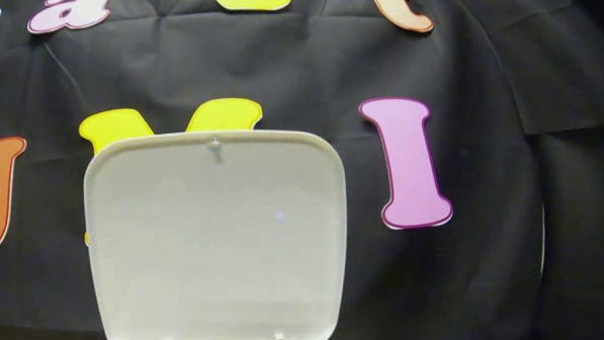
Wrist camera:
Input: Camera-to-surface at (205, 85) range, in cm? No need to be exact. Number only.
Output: 61
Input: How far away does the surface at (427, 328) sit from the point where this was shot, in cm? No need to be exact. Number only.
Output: 60
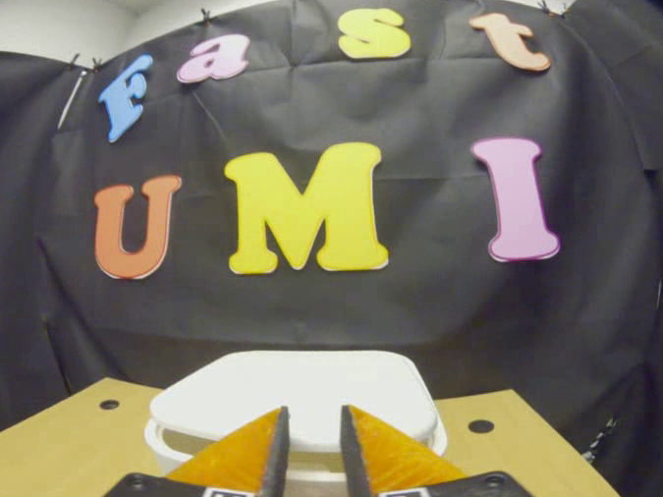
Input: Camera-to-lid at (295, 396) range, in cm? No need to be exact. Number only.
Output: 21
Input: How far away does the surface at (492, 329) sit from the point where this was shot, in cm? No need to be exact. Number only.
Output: 59
